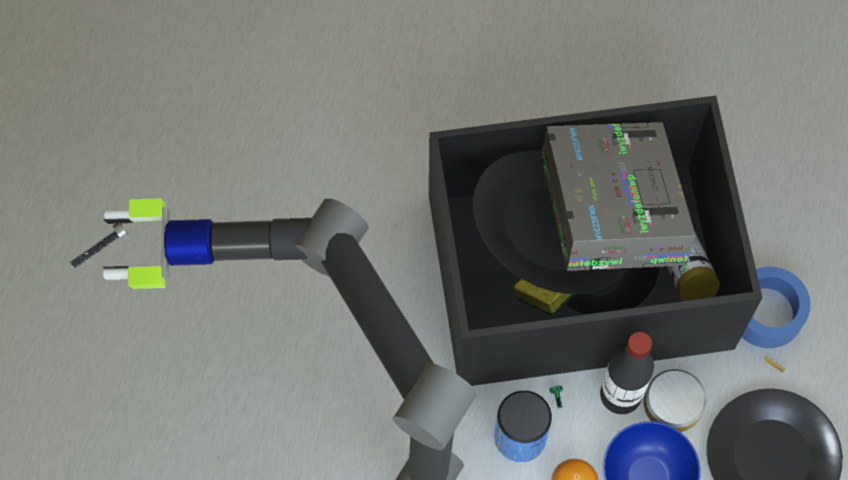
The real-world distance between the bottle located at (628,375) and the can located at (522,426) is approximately 16 centimetres.
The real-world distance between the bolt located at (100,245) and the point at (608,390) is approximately 73 centimetres.
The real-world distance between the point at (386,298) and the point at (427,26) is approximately 77 centimetres.
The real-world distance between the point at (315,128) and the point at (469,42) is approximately 28 centimetres.
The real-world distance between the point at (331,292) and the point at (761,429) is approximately 64 centimetres.
